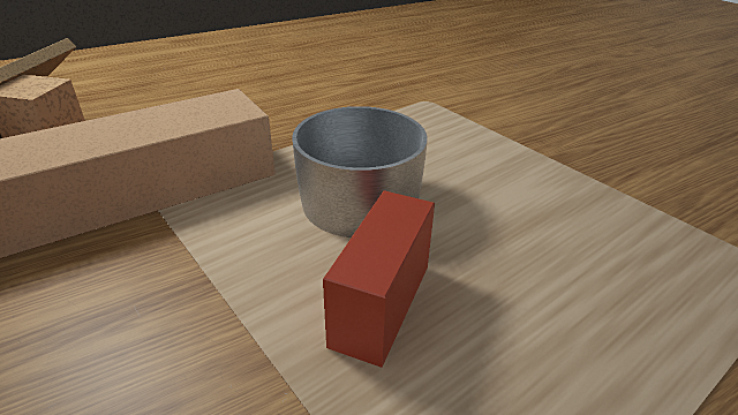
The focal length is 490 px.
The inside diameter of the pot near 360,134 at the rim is 9.9 cm.
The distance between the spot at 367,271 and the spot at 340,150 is 19.8 cm.
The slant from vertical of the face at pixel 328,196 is 3°.
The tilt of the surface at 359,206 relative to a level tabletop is 87°.
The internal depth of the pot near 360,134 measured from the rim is 6.0 cm.
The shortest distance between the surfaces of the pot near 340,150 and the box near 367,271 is 1.9 cm.
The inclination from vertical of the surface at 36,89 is 89°.
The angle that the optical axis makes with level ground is 36°.
